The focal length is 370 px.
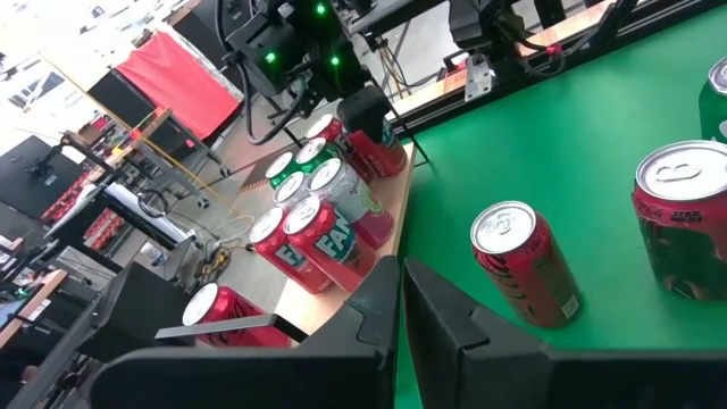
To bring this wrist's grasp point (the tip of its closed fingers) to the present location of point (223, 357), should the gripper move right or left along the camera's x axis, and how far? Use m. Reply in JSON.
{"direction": "left", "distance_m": 0.024}

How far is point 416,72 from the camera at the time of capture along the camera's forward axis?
3045 mm

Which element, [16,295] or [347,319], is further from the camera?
[16,295]

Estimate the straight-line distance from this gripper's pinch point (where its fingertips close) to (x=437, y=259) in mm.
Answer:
391

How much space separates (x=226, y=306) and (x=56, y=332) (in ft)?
8.66

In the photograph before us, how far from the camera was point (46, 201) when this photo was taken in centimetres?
255.0

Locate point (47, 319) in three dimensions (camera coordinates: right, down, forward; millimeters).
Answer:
(-2026, 710, 2306)

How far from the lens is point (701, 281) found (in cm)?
26.8

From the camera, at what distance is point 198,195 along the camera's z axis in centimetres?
415.6

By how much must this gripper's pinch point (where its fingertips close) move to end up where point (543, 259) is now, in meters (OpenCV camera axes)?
(0.129, 0.022, 0.178)

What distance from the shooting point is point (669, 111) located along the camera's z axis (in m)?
0.43

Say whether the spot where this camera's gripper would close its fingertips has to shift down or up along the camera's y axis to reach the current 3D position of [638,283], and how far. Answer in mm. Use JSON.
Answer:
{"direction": "down", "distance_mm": 49}

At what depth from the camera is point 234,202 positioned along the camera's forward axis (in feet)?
11.89

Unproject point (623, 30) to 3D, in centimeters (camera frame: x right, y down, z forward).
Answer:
(38.6, -26.7, 54.7)

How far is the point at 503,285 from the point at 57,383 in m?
3.02

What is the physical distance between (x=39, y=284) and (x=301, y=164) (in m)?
2.64

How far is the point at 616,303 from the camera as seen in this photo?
326mm

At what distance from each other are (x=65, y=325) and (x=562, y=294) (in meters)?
3.04

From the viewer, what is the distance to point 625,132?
444 mm

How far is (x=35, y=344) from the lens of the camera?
2182 millimetres

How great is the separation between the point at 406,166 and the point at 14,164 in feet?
10.25

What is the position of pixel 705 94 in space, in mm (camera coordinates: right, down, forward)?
(259, -86, 278)

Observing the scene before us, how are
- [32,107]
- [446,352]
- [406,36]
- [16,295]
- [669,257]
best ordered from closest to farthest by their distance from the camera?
[446,352] → [669,257] → [16,295] → [406,36] → [32,107]

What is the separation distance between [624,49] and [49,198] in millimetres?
3333

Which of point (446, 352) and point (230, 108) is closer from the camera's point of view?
point (446, 352)

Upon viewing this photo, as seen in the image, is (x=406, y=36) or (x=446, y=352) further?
(x=406, y=36)

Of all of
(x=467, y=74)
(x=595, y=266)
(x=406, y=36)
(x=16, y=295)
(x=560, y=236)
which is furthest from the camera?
(x=406, y=36)
